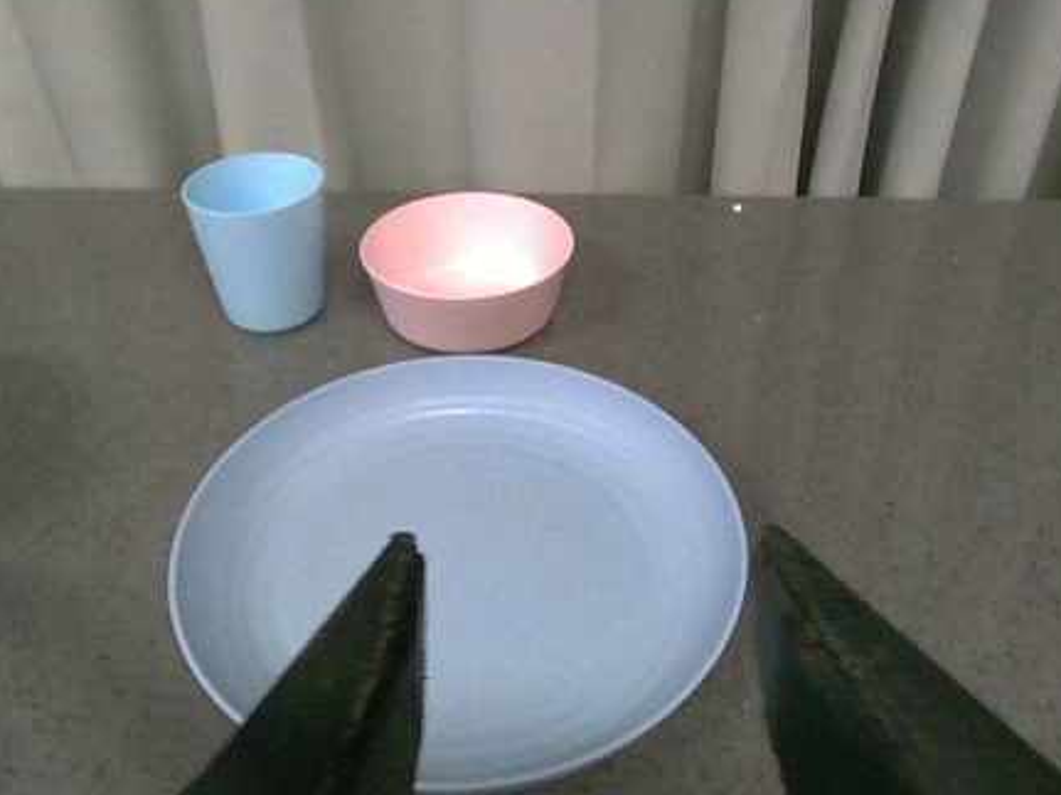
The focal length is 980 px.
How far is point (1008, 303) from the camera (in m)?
0.58
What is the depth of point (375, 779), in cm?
7.8
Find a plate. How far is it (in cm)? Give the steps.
Pixel: (579, 527)
Edges: (211, 470), (712, 661)
Size in pixels = sqrt((712 - 211)^2 + (661 - 470)^2) = 536 px
Real size: about 21.8 cm
Depth = focal length * real size / size in pixels = 980 * 21.8 / 536 = 39.9 cm
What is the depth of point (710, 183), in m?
0.71
